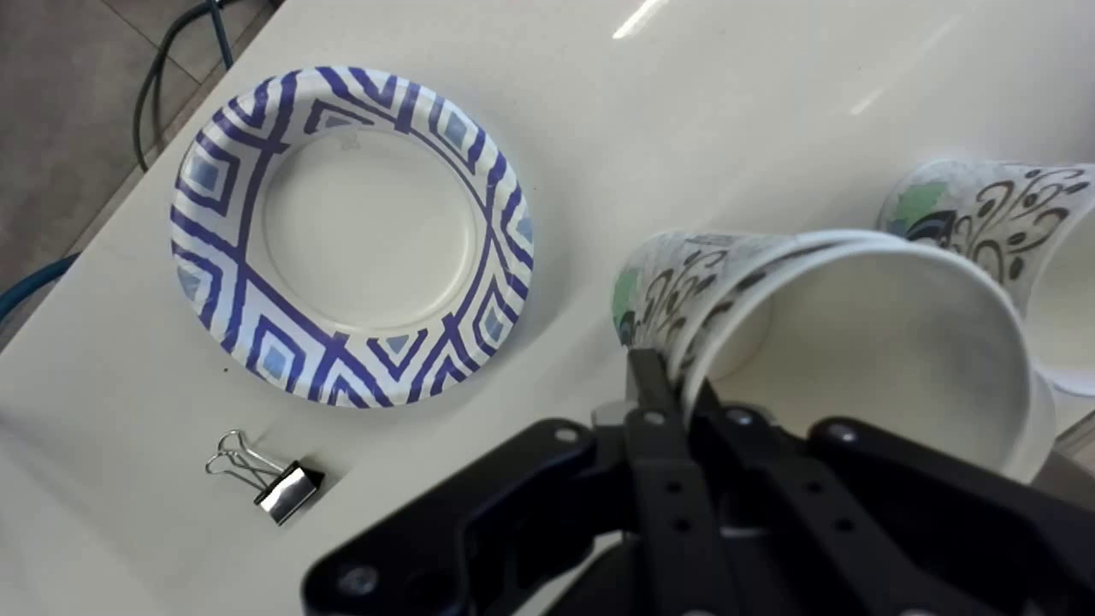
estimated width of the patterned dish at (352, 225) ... 14.8 centimetres
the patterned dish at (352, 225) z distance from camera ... 29.6 centimetres
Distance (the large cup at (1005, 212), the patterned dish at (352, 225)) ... 27.5 centimetres
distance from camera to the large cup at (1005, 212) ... 24.4 centimetres
